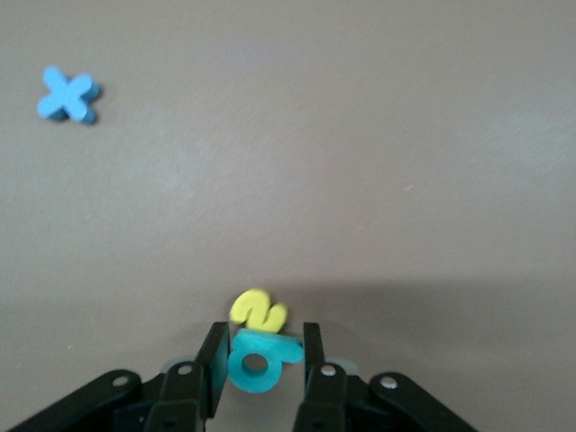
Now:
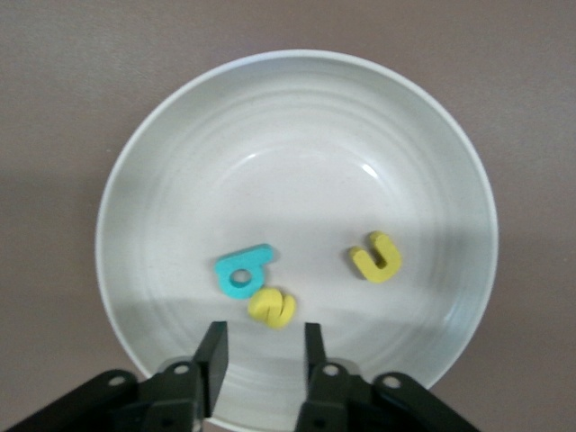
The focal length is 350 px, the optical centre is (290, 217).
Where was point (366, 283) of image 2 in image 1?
out of view
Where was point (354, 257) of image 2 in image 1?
out of view
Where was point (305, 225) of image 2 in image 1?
out of view
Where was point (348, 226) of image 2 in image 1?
out of view
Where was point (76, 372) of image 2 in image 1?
out of view
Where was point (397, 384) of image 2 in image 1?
on the gripper
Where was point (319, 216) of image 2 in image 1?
out of view
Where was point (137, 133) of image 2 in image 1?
out of view
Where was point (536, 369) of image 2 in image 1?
out of view
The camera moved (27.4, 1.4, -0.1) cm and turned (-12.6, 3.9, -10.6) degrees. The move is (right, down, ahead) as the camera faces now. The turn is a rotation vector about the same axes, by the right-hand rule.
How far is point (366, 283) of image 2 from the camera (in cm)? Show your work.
Match in image 1: out of view, so can't triangulate
Depth by eye: about 19.8 cm
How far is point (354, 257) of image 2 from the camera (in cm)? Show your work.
Match in image 1: out of view, so can't triangulate
Depth by eye: about 18.6 cm
